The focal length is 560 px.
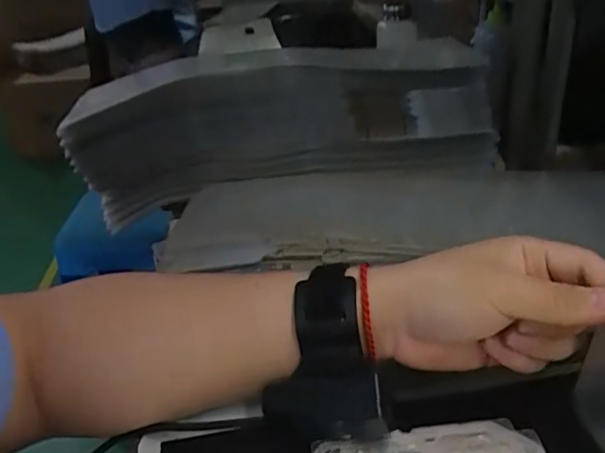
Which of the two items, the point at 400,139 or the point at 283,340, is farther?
the point at 400,139

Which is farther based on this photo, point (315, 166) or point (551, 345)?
point (315, 166)

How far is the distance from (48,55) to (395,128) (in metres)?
1.716

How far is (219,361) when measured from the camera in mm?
333

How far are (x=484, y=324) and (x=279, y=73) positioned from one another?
31.4cm

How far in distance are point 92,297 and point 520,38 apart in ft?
1.623

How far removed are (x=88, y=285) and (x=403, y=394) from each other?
0.214 meters

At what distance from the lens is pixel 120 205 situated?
0.596m

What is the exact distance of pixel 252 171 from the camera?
594 millimetres

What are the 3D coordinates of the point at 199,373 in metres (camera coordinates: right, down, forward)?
(-0.061, 0.087, 0.333)

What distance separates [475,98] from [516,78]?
52 millimetres

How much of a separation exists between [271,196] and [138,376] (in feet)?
0.923

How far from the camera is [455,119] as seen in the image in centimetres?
59.3

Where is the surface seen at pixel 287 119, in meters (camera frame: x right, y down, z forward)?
(-0.014, -0.104, 0.544)

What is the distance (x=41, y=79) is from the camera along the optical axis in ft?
6.465

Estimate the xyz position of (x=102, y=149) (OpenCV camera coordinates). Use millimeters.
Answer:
(-188, -72, 525)

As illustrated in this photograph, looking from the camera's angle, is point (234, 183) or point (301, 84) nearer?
point (301, 84)

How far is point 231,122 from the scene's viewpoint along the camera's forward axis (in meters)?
0.557

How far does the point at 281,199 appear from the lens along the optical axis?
1.919 ft

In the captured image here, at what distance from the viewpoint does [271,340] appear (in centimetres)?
33.3

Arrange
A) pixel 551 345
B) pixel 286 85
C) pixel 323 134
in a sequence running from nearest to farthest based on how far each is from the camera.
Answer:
pixel 551 345, pixel 286 85, pixel 323 134

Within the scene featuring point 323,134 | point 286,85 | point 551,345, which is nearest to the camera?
point 551,345

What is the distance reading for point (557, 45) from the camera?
1.761ft
